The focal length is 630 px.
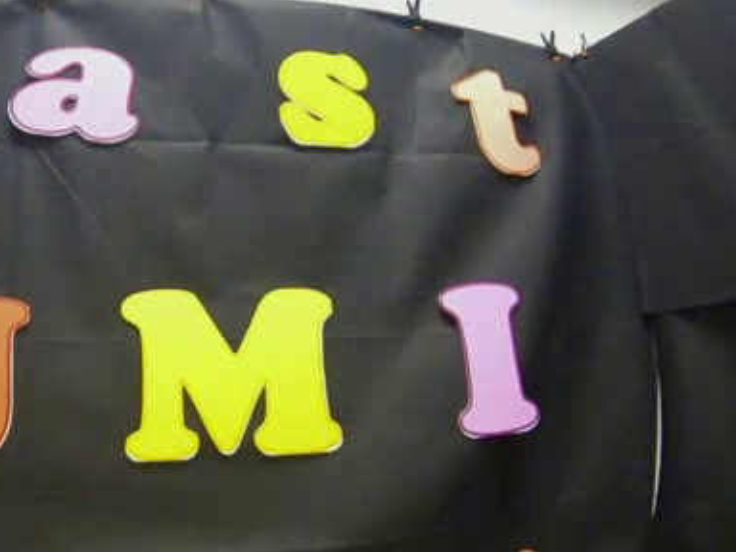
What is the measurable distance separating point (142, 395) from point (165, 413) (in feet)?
0.145

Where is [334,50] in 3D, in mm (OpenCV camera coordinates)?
(-26, -505, 1153)

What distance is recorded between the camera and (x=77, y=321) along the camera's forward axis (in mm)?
804

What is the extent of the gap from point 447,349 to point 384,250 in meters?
0.208

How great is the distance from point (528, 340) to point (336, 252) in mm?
364

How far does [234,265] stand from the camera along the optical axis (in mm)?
926

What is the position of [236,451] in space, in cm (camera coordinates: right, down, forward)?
(-18.5, 28.9, 84.1)

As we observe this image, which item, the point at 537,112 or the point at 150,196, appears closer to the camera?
the point at 150,196

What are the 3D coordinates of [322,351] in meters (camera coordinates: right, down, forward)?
(-0.069, 0.132, 0.942)

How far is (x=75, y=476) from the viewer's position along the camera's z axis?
730 millimetres

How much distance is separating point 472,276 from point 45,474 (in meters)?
0.771

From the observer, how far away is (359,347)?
96.5cm

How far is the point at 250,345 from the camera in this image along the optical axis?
2.952ft

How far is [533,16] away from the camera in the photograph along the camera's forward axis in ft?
4.861

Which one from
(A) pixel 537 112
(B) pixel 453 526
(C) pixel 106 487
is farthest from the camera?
(A) pixel 537 112

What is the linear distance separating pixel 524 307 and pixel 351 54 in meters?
0.623

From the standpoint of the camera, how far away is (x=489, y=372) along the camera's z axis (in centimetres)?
99.1

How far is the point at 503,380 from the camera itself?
992 mm

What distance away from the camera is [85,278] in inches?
32.61

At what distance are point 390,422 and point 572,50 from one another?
3.564 feet

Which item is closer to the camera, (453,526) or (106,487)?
(106,487)

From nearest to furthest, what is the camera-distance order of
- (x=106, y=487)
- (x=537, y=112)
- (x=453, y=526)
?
(x=106, y=487) → (x=453, y=526) → (x=537, y=112)

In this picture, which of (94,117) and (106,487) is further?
(94,117)
